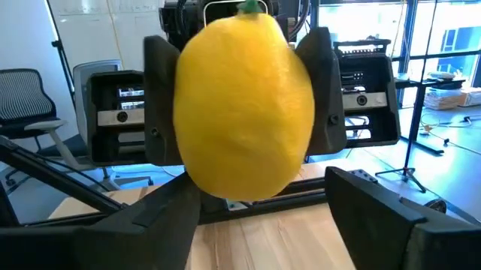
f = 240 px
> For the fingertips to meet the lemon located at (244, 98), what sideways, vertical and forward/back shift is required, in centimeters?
Left by 1.0 centimetres, up by 4.1 centimetres, back by 2.6 centimetres.
